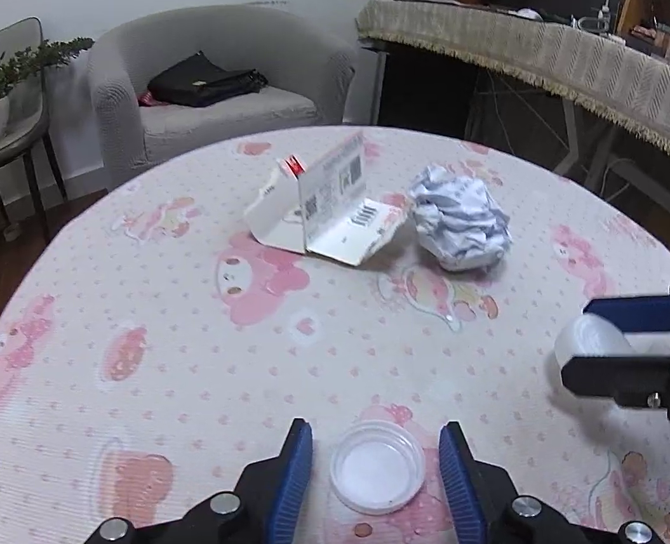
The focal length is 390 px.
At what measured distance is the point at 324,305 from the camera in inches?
6.99

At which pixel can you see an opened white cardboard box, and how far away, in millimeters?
(327,205), 209 millimeters

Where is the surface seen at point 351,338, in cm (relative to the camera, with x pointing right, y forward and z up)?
(0.7, 16.3, -2.8)

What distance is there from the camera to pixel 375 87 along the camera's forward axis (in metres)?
1.413

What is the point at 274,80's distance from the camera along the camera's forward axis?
115.5cm

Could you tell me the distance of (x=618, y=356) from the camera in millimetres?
107

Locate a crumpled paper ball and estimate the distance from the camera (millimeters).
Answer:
(460, 217), 185 millimeters

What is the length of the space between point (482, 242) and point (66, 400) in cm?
20.3

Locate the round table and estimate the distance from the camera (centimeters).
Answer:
(154,355), 15.1 centimeters

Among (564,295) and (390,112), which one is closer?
(564,295)

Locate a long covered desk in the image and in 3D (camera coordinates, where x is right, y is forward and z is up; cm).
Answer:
[601,65], at (55.7, 62.4, 49.0)

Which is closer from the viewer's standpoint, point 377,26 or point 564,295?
point 564,295

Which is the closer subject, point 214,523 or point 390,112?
point 214,523

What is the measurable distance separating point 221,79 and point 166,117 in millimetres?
229

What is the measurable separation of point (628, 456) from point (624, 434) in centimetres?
1.1

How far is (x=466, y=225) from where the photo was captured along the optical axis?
18.2 centimetres

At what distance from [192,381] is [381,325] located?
8.4 centimetres

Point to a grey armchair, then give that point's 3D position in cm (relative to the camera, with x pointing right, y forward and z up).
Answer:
(235,120), at (-25.8, 92.9, 39.1)

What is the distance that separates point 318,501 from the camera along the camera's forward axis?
108 mm

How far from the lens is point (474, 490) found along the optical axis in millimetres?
78

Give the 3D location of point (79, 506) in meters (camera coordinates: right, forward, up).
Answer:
(-0.093, 0.097, -0.076)

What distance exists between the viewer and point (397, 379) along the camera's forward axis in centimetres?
14.7

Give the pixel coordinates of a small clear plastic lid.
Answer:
(376, 473)
